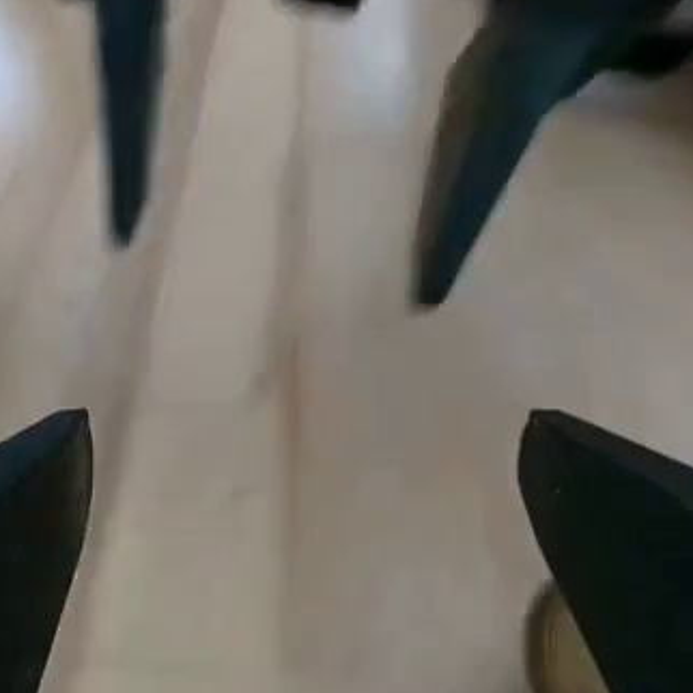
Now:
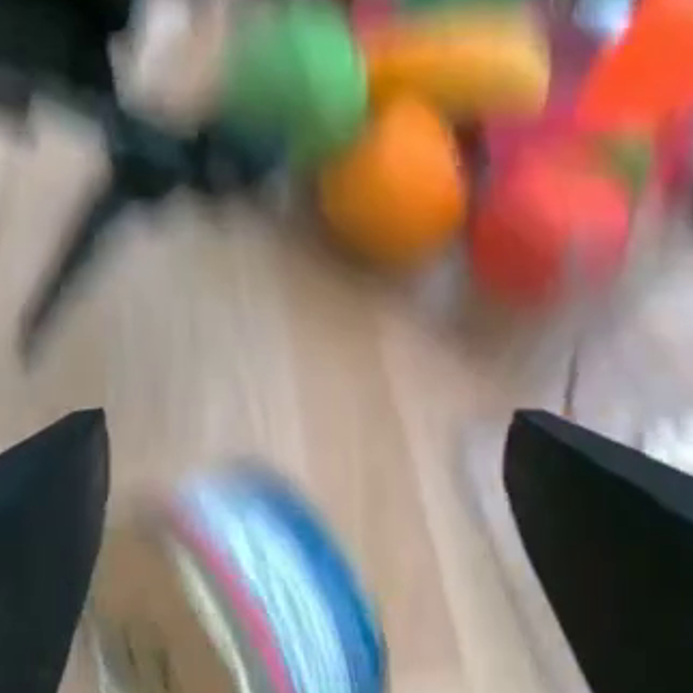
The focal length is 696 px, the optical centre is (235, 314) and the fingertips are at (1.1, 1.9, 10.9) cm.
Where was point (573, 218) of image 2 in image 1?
out of view
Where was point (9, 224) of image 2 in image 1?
[319, 145]
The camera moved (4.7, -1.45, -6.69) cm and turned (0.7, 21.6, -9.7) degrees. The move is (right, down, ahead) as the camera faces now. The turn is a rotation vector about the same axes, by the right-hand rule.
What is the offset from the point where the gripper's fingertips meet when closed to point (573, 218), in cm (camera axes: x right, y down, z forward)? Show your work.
Same point in image 1: out of view, so can't triangulate
Estimated depth ≈ 31.7 cm
Right of the camera = (x − centre x) × depth / focal length = (573 − 235) × 31.7 / 696 = 15.4 cm
Down from the camera = (y − centre y) × depth / focal length = (218 − 314) × 31.7 / 696 = -4.4 cm
From the fingertips = (right, down, depth) − fingertips = (15.4, -4.4, 31.7) − (1.1, 1.9, 10.9) = (14.3, -6.3, 20.8) cm
Between the fingers? no
